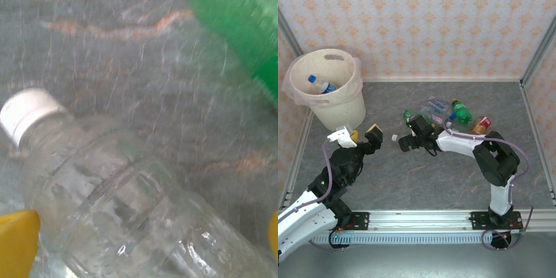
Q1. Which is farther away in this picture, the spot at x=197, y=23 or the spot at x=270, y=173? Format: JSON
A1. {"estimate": "spot at x=197, y=23"}

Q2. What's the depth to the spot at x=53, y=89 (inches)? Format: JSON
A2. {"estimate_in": 7}

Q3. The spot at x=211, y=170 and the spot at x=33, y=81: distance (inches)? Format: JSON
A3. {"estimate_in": 6}

